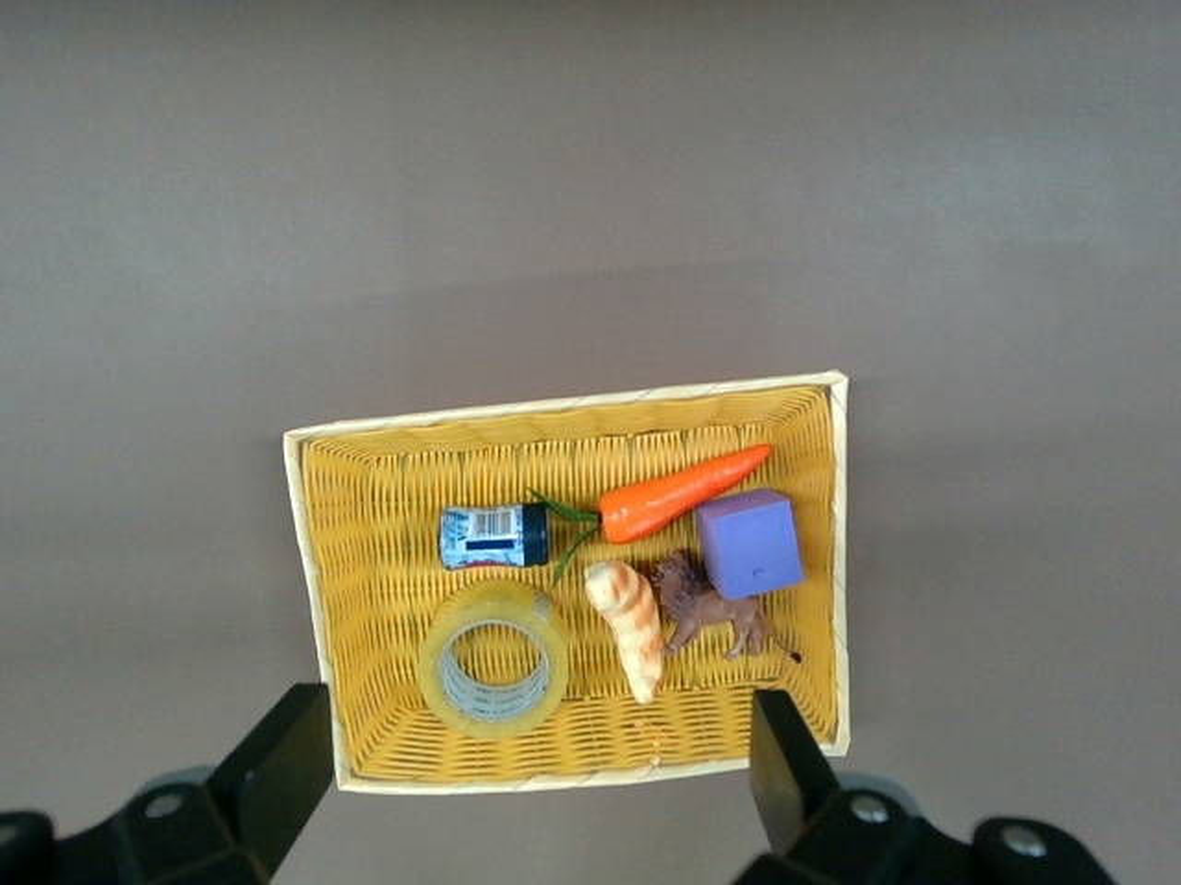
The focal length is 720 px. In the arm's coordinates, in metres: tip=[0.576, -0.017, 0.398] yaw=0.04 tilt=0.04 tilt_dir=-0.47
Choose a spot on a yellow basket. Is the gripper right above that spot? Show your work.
Yellow basket: pixel (552, 412)
Where the gripper would land: (558, 455)
Offset right in the image ≈ -0.003 m
Offset up in the image ≈ 0.039 m
Image right, in the arm's axes = (cos(yaw), sin(yaw)) = (cos(0.04), sin(0.04)) = (0.999, 0.040)
Image up, in the arm's axes = (-sin(yaw), cos(yaw)) = (-0.040, 0.999)
Move = offset right * image right + offset up * image up = -0.003 * (0.999, 0.040) + 0.039 * (-0.040, 0.999) = (-0.005, 0.039) m
New position = tip + move = (0.576, -0.017) + (-0.005, 0.039) = (0.571, 0.022) m
Length of the move = sqrt((-0.005)^2 + 0.039^2) = 0.039 m
Lined up (within 0.02 m)? 0.039 >= 0.02, so no
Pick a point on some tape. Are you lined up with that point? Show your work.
Tape: pixel (493, 673)
Where the gripper would land: (558, 455)
Offset right in the image ≈ -0.057 m
Offset up in the image ≈ -0.181 m
Image right, in the arm's axes = (cos(yaw), sin(yaw)) = (cos(0.04), sin(0.04)) = (0.999, 0.040)
Image up, in the arm's axes = (-sin(yaw), cos(yaw)) = (-0.040, 0.999)
Move = offset right * image right + offset up * image up = -0.057 * (0.999, 0.040) + (-0.181) * (-0.040, 0.999) = (-0.050, -0.183) m
New position = tip + move = (0.576, -0.017) + (-0.050, -0.183) = (0.526, -0.200) m
Length of the move = sqrt((-0.050)^2 + (-0.183)^2) = 0.190 m
Lined up (within 0.02 m)? 0.190 >= 0.02, so no
